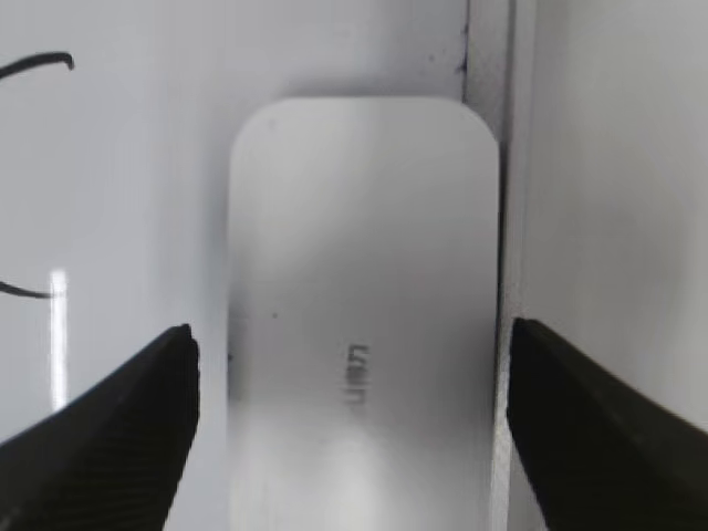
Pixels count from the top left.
- camera depth of the eraser seen at (360, 277): 0.122 m
- finger alignment to the eraser seen at (360, 277): right 0.002 m; up 0.016 m
